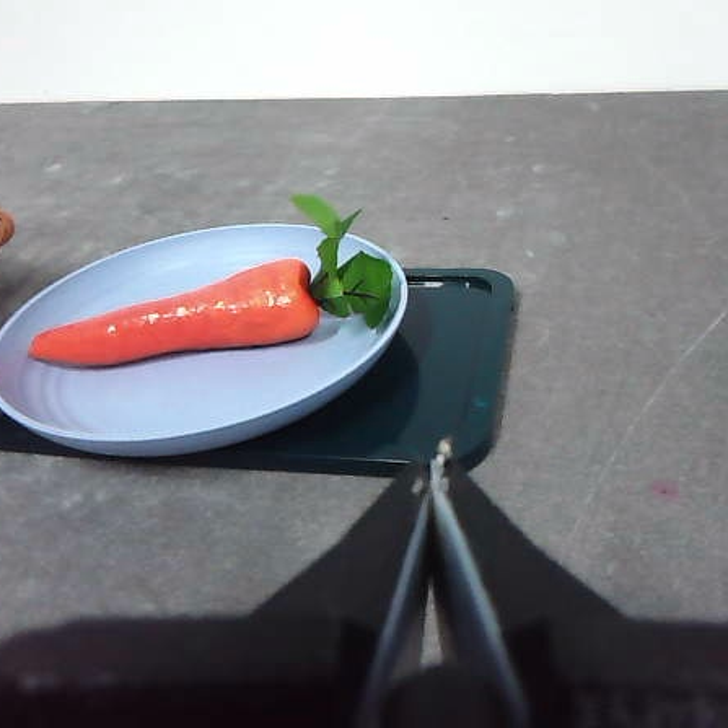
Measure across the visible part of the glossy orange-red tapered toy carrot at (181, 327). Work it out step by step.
Physical size ≈ 12.9 cm
Opposite edges: (56, 362), (310, 293)
Size in the image = sqrt((310 - 56)^2 + (362 - 293)^2) = 263 px
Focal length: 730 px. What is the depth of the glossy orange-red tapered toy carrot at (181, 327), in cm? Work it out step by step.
Distance = focal length * physical size / size in the image = 730 * 12.9 / 263 = 35.8 cm
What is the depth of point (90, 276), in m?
0.415
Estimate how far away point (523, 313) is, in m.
0.404
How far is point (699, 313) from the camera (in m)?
0.390
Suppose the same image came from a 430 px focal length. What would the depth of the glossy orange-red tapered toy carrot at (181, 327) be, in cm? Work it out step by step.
Distance = focal length * physical size / size in the image = 430 * 12.9 / 263 = 21.1 cm
